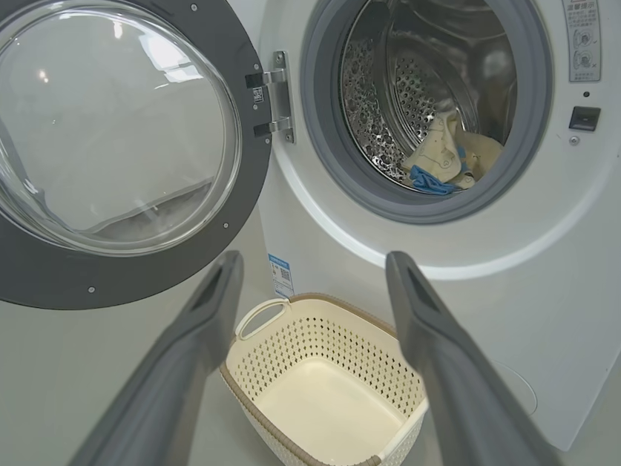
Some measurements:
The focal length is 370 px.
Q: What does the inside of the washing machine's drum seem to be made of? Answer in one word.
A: Metal
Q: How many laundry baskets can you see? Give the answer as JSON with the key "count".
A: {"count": 1}
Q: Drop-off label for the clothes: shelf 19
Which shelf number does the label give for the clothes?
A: The label says the clothes go on shelf 19.
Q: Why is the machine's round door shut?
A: The round door isn't shut; it's swung wide open to the left.
Q: How far is the surface at x=50, y=235 from where the picture was taken? Measure in inches.
A: 15 inches
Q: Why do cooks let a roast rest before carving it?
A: So it keeps its juices
Q: Guess how far the basket seen at x=271, y=377 is from the lens. Measure in inches.
A: 24 inches
